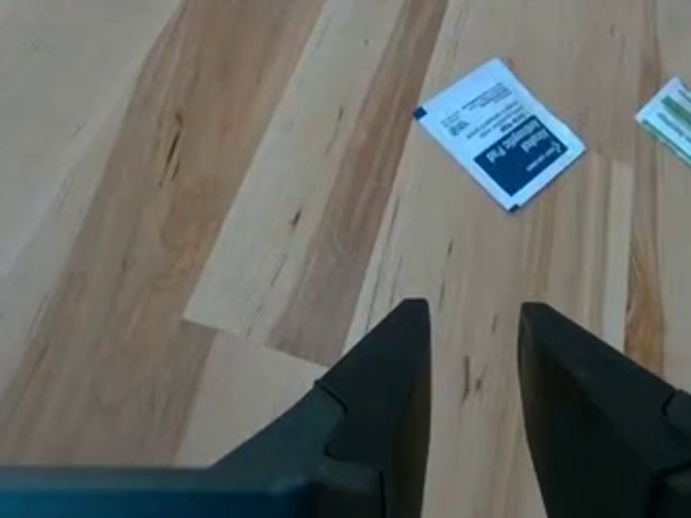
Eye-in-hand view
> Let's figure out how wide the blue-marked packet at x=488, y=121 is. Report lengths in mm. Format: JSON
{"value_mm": 51}
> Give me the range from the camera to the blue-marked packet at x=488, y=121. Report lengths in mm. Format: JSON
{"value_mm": 248}
